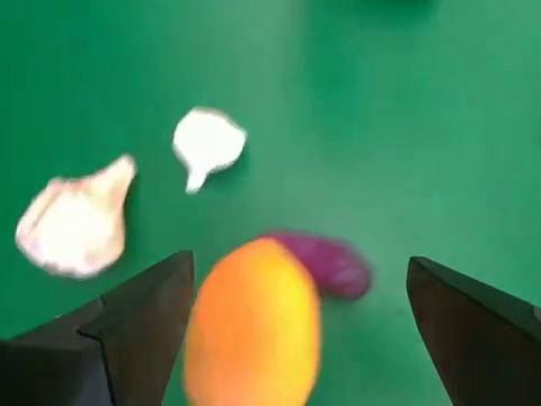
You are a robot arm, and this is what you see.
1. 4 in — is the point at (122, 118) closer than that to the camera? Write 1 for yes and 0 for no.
0
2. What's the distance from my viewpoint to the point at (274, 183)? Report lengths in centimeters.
About 19.9 cm
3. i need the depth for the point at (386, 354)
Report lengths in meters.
About 0.173 m
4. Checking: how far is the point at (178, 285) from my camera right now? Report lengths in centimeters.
About 9.0 cm
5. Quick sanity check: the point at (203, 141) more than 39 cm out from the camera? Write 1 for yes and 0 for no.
0
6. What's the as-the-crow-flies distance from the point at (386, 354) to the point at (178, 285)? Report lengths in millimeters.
About 126 mm
